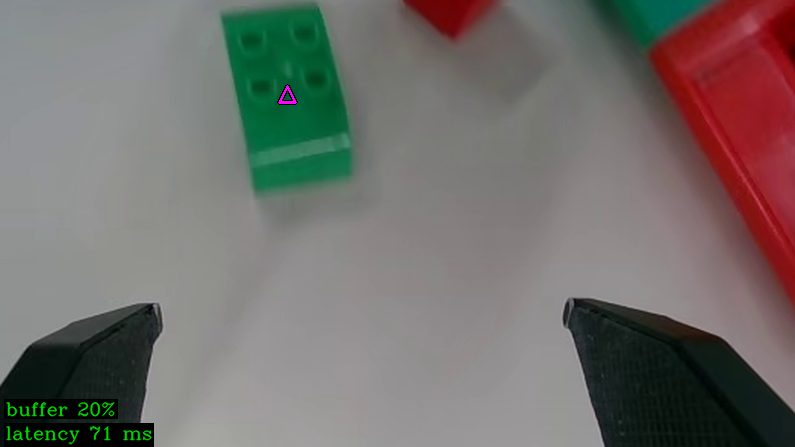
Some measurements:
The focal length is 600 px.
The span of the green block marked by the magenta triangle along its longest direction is 2.2in.
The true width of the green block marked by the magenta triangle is 1.2in.
